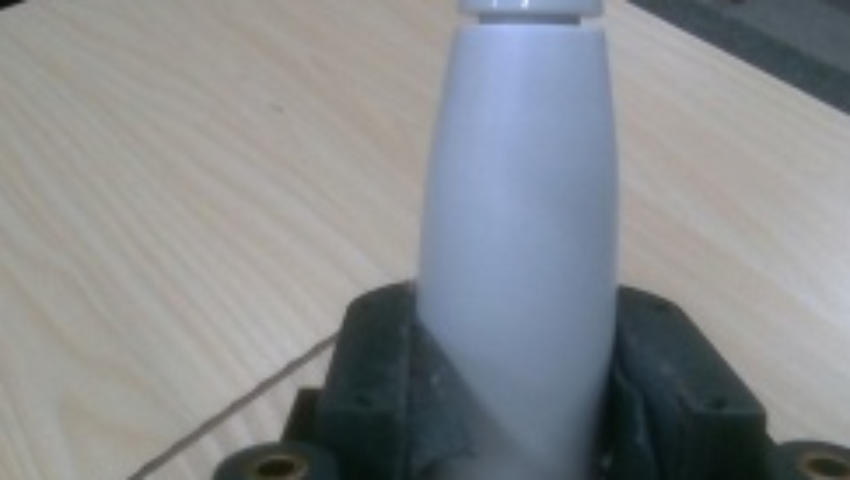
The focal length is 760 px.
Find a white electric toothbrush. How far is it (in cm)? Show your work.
Position in the image: (515, 278)
Edges: (417, 291), (613, 298)
Size in the image = sqrt((613 - 417)**2 + (298 - 291)**2) = 196 px
Real size ~ 2.3 cm
Depth = focal length * real size / size in the image = 760 * 2.3 / 196 = 8.9 cm
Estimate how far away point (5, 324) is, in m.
0.291
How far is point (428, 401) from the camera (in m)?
0.087
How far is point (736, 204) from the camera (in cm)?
32.5
